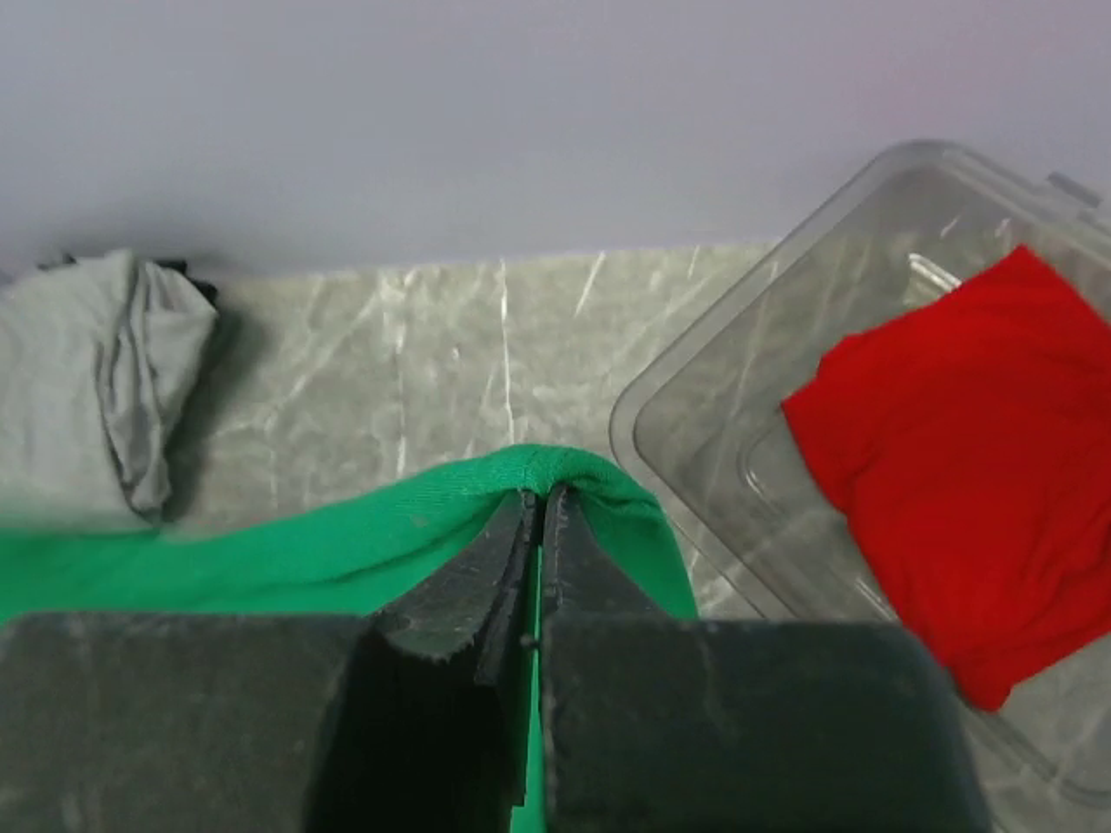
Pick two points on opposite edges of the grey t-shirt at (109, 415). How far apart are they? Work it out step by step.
True span ≈ 23.9 cm
Edge pixels: (109, 254), (109, 526)
Span in the image = 526 − 254 = 272 px
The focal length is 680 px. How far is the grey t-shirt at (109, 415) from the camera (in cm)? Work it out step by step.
Distance from the camera = focal length × true span / span in the image = 680 × 23.9 / 272 = 59.7 cm
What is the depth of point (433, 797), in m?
0.052
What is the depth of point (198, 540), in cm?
60.2
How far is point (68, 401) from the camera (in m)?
0.586
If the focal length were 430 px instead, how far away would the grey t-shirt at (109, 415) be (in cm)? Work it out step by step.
Distance from the camera = focal length × true span / span in the image = 430 × 23.9 / 272 = 37.8 cm
